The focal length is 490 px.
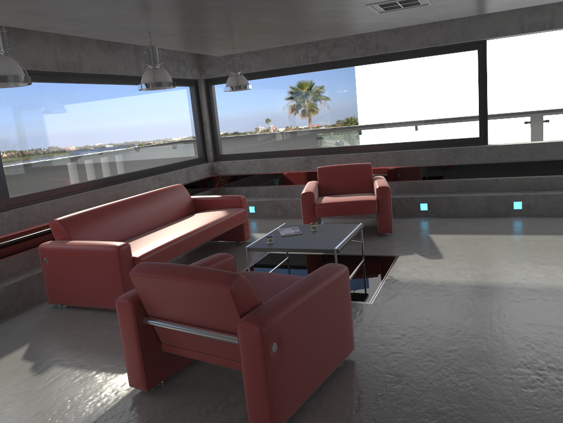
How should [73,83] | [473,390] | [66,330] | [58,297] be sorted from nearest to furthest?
[473,390] → [66,330] → [58,297] → [73,83]

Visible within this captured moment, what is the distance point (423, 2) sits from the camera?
4.85m

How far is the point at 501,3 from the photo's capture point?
529 centimetres

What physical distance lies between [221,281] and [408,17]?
434 cm

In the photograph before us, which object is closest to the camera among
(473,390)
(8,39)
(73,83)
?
(473,390)

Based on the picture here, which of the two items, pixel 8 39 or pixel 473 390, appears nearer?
pixel 473 390

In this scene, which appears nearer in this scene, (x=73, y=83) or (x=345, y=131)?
(x=73, y=83)

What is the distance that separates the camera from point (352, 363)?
330 cm

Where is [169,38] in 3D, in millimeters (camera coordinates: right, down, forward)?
(-1256, -1926, 5449)

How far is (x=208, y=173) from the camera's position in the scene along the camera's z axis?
8.91 metres

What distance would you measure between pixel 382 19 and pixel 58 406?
491 centimetres

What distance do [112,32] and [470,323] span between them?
4.19 metres

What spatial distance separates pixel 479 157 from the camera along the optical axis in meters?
7.21

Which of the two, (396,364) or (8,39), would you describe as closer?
(396,364)

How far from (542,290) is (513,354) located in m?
1.24

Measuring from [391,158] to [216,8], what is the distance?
4.28 m

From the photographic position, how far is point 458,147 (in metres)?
7.34

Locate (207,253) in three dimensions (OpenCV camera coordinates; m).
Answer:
(-0.99, 0.55, 6.47)

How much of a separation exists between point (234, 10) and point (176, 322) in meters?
2.85

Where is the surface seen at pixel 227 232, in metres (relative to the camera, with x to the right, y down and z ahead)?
(-0.75, 0.29, 6.79)

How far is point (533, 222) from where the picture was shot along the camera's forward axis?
6.41 meters

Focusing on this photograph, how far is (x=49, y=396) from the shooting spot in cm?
325

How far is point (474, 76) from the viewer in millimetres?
7169
